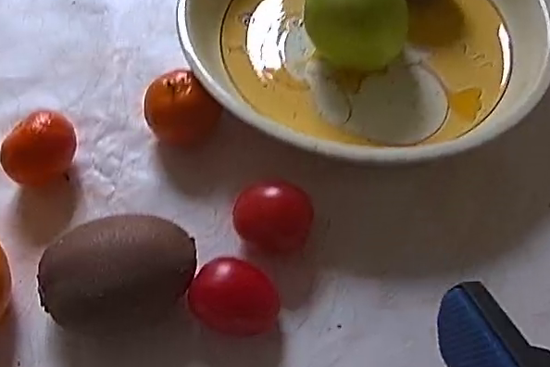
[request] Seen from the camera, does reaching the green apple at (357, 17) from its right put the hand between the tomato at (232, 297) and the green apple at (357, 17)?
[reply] no
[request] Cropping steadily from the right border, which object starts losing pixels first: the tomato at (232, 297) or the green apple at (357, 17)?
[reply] the green apple
